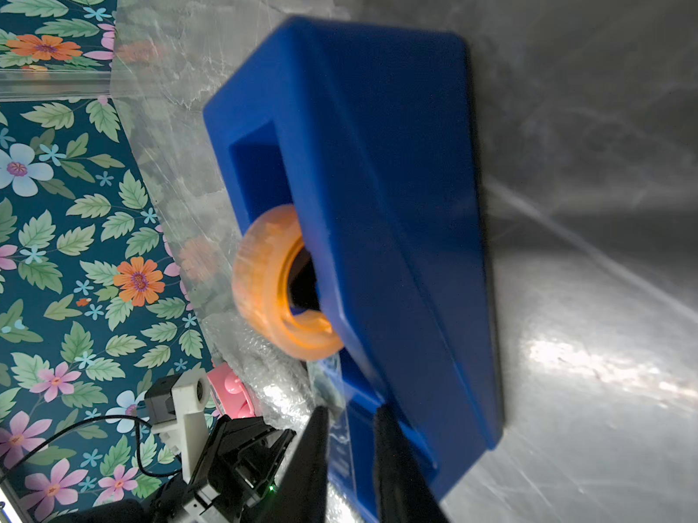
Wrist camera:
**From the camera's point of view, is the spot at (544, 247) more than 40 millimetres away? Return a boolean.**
True

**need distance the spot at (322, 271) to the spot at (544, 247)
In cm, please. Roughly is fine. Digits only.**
7

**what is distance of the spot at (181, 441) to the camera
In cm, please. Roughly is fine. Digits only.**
27

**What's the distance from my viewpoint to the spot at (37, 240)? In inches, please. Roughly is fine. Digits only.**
21

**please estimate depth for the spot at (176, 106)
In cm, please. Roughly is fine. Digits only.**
30

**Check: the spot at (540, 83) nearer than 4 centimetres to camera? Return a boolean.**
False

